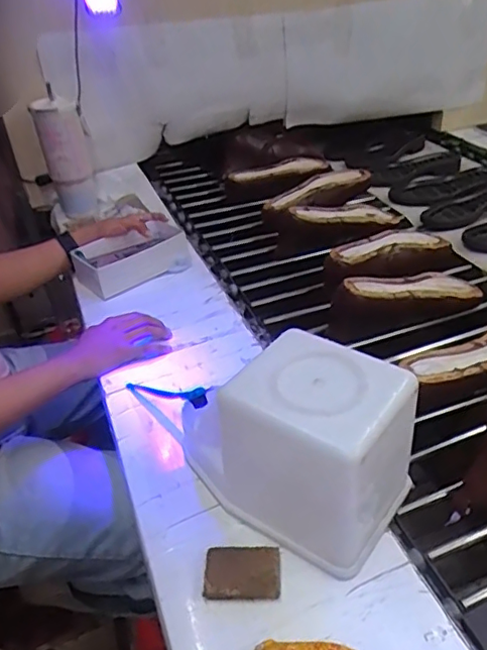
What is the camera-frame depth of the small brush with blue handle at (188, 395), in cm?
70.8
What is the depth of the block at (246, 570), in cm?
53.7
